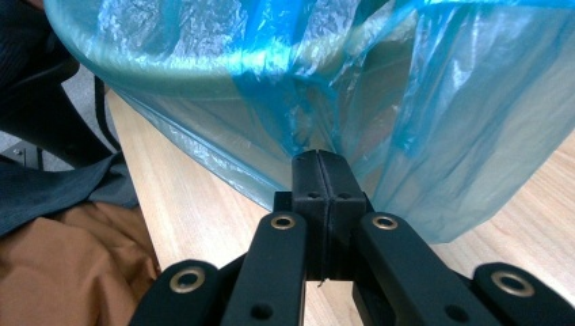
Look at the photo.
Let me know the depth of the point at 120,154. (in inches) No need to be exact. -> Looking through the camera, the point at 120,154 is about 16in away.
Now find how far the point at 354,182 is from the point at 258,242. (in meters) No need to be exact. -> The distance of the point at 258,242 from the point at 354,182 is about 0.04m.
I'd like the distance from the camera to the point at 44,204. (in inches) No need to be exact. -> The z-distance from the camera to the point at 44,204 is 14in.
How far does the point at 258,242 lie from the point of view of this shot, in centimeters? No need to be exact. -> The point at 258,242 is at a depth of 7cm.
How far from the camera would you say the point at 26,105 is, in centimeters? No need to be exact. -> The depth of the point at 26,105 is 36cm.
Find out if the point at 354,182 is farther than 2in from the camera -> Yes
